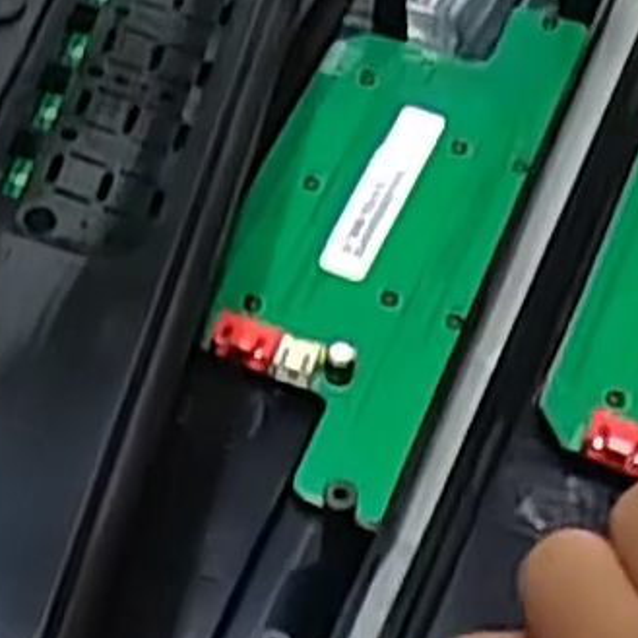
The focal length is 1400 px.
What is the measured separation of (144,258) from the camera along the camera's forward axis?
23.7cm

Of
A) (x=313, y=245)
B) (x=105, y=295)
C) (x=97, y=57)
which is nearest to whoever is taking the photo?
(x=105, y=295)

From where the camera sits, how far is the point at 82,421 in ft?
0.718

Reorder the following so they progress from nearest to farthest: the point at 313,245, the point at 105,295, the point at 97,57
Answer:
1. the point at 105,295
2. the point at 97,57
3. the point at 313,245

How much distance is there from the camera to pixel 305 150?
308 millimetres

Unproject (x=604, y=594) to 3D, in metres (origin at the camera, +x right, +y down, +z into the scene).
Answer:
(0.040, 0.039, 0.206)

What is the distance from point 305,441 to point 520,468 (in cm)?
4.1

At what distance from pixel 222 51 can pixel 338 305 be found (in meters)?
0.058

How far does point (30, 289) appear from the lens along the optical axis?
9.07 inches

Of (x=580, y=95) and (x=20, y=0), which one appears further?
(x=580, y=95)

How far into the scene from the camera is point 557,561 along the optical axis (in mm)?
218

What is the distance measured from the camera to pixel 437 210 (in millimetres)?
304

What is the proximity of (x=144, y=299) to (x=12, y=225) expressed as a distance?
1.05 inches

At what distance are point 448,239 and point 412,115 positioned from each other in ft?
0.107

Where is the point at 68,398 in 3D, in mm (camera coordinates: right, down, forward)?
(-40, 13, 221)

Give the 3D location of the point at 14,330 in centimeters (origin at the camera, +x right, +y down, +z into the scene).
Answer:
(-5.0, 0.2, 22.6)

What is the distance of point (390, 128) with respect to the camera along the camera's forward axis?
31.5 centimetres

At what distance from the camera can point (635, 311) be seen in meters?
0.288

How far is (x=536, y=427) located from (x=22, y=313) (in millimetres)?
105

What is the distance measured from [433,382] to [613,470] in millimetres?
38

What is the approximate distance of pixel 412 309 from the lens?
290mm

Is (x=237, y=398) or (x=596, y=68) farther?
(x=596, y=68)
